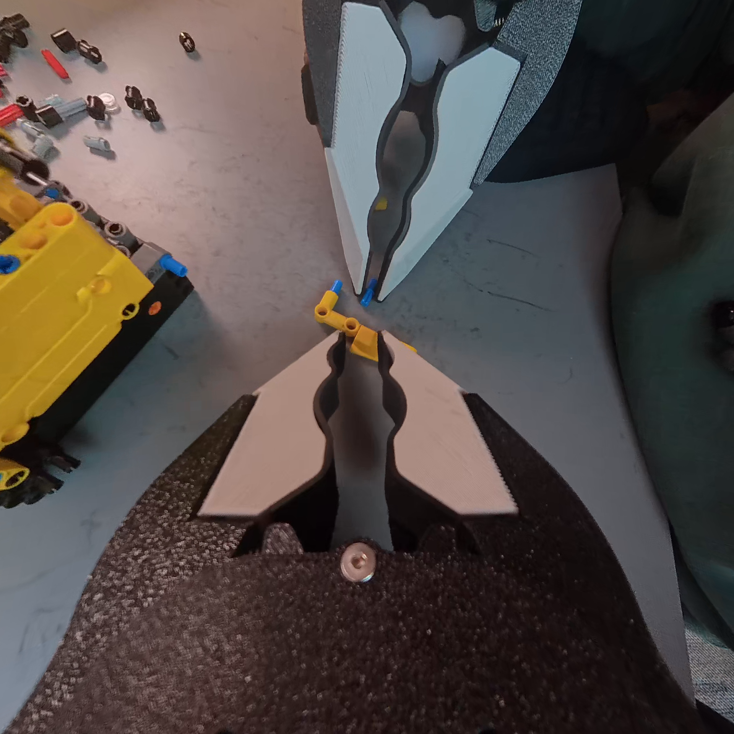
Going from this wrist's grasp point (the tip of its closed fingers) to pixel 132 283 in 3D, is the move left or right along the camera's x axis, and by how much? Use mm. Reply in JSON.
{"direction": "left", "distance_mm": 79}

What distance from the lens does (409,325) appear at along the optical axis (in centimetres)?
16.9

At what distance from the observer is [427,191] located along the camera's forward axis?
13.0 cm

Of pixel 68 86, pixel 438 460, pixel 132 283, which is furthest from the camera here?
pixel 68 86

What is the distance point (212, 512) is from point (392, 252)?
0.123m

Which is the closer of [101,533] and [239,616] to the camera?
[239,616]

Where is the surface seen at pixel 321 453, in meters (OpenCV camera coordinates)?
(-0.011, 0.021, 0.076)

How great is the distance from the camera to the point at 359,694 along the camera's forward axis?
0.128ft

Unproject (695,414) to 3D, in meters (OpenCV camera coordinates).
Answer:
(0.163, 0.024, 0.153)

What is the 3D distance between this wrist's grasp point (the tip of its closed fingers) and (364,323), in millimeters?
14

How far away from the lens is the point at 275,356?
0.151 meters

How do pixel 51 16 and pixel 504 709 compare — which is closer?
pixel 504 709

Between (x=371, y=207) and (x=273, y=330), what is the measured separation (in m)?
0.073

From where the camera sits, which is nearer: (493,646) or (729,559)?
(493,646)

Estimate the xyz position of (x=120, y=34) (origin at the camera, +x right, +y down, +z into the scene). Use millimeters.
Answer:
(-143, -194, 179)

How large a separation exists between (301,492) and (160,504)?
2.9 cm

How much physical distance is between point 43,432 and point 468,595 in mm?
149

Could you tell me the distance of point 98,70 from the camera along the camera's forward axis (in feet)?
0.559

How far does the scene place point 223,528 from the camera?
6.1cm

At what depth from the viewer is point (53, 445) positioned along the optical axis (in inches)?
4.48

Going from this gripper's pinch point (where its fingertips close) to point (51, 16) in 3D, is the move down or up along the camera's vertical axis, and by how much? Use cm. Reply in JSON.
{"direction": "up", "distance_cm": 18.2}

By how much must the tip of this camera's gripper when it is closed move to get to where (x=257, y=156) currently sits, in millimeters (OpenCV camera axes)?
(-63, -107, 24)

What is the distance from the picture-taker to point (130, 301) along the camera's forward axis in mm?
106

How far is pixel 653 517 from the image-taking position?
6.56 inches

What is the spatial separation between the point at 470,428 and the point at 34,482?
0.490 feet

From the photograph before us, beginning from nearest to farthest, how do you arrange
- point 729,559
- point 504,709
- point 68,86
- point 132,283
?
point 504,709 → point 132,283 → point 729,559 → point 68,86

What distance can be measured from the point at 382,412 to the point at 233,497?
0.095 meters
